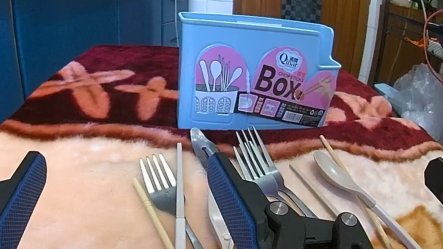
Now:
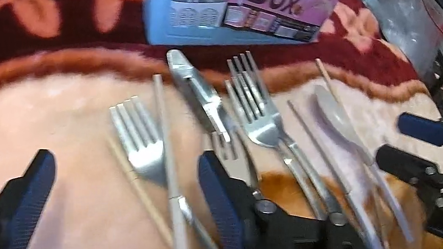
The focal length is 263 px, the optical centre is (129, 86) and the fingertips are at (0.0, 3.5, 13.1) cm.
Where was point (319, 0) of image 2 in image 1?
[317, 84]
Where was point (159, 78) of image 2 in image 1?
[180, 145]
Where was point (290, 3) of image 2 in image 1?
[291, 89]
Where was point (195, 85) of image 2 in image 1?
[209, 150]
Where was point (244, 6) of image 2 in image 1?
[252, 94]
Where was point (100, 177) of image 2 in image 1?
[121, 204]
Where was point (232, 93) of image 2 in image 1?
[239, 157]
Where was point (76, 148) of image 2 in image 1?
[106, 183]
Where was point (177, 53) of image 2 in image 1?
[197, 130]
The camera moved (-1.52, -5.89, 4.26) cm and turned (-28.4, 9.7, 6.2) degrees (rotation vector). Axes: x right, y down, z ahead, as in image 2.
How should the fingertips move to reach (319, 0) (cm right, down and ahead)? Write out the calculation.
Same point in image 1: (317, 84)
Lens distortion: too large to triangulate
Depth ~ 17.9 cm
Right of the camera ~ 16.9 cm
Down from the camera ~ -7.6 cm
Offset = (right, down, depth) - fingertips = (16.9, -7.6, 17.9) - (0.0, 3.5, 13.1) = (16.9, -11.1, 4.8) cm
Between the fingers? no
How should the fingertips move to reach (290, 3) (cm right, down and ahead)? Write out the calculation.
Same point in image 1: (291, 89)
Lens distortion: too large to triangulate
Depth ~ 18.2 cm
Right of the camera ~ 13.5 cm
Down from the camera ~ -6.9 cm
Offset = (right, down, depth) - fingertips = (13.5, -6.9, 18.2) - (0.0, 3.5, 13.1) = (13.5, -10.4, 5.1) cm
Between the fingers? no
